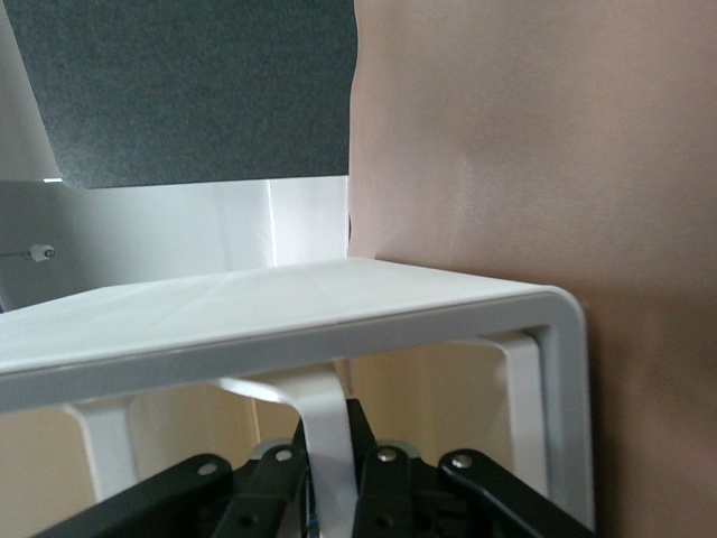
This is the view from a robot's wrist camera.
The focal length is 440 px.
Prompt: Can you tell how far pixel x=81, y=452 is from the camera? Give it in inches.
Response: It's about 5.1 in away.

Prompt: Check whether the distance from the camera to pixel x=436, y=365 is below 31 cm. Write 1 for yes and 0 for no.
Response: 1

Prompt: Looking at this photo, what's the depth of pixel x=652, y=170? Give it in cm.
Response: About 12.5 cm from the camera.

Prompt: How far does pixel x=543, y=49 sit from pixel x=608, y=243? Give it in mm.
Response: About 82 mm, straight-line.

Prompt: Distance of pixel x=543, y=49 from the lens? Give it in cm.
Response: It's roughly 16.8 cm from the lens.

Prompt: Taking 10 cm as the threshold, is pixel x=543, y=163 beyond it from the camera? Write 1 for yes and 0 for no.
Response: 1

